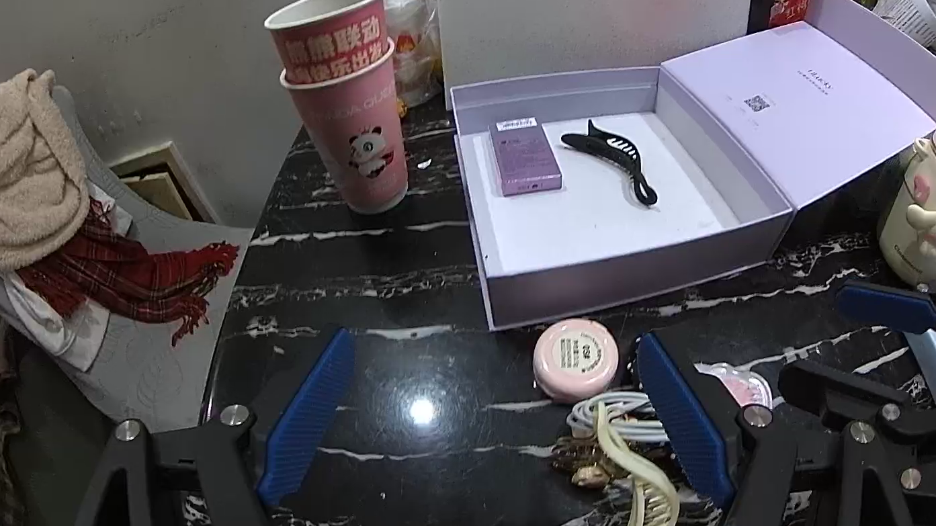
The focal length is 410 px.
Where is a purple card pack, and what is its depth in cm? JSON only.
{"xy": [526, 157], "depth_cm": 34.9}
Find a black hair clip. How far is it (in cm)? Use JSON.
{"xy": [615, 154], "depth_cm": 34.8}
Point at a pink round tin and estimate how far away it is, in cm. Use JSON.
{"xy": [577, 357], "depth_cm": 21.9}
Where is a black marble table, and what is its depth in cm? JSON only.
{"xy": [426, 273], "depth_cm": 29.6}
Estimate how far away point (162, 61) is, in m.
0.549
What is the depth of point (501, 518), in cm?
17.6
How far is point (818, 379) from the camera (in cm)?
10.0
